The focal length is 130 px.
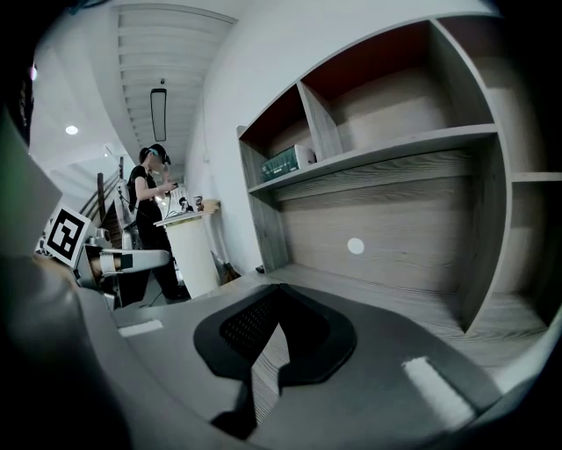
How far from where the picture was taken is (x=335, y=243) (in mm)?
400

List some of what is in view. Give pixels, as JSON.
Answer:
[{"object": "person", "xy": [148, 206]}]

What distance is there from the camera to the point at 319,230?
43.7 centimetres

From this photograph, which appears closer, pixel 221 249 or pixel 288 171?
pixel 288 171

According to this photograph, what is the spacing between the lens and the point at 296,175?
0.962ft

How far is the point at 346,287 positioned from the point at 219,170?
1.160m

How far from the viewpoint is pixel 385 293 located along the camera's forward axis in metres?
0.279

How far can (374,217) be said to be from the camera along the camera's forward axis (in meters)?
0.296

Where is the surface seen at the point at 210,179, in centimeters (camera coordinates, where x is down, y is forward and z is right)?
(-44.2, 130.0, -77.1)

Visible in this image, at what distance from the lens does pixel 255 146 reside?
49.3 centimetres

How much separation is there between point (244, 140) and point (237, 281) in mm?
563

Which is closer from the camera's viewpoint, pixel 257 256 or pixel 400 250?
pixel 400 250

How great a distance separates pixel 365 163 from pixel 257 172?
1.235 feet

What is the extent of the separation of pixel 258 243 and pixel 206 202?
0.827 meters

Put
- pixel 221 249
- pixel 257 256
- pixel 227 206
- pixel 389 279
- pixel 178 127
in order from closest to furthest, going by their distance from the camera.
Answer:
pixel 389 279 < pixel 257 256 < pixel 227 206 < pixel 221 249 < pixel 178 127

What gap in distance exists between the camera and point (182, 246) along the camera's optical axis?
0.792 metres

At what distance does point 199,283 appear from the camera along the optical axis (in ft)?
2.797

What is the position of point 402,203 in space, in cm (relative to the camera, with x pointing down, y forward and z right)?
(-3.9, 23.8, 27.6)
